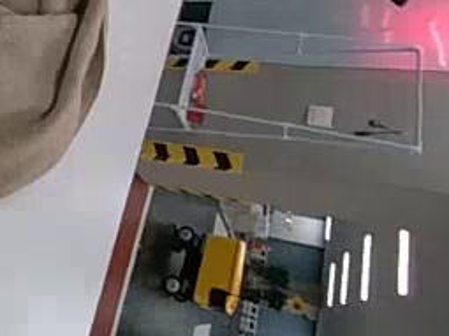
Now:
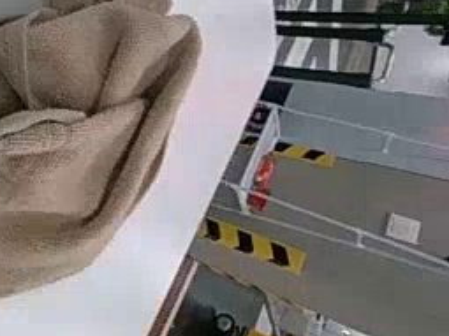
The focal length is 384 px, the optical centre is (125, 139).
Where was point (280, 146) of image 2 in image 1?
[210, 63]
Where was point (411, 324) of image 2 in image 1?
[333, 194]
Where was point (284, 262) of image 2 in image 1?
[227, 166]
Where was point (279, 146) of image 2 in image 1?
[208, 64]
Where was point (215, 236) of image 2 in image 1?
[164, 156]
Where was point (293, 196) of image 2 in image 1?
[227, 106]
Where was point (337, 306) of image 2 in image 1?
[276, 192]
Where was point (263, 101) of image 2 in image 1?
[187, 22]
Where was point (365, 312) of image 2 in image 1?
[298, 193]
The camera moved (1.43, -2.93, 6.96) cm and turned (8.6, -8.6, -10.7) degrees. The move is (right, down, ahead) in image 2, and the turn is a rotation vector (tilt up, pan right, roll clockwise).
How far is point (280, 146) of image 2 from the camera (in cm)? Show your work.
In image 1: (210, 63)
Lens distortion: small
With the camera's turn undone = (210, 63) rotated by (-8.6, 8.6, 10.7) degrees = (279, 142)
Parallax in y = 142 − 146 = -4 px, too small to triangulate
Estimated depth ≈ 233.8 cm
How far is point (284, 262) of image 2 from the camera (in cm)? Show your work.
In image 1: (227, 166)
Lens distortion: small
With the camera's turn undone = (227, 166) rotated by (-8.6, 8.6, 10.7) degrees = (282, 254)
Parallax in y = 254 − 262 = -8 px, too small to triangulate
Estimated depth ≈ 197.0 cm
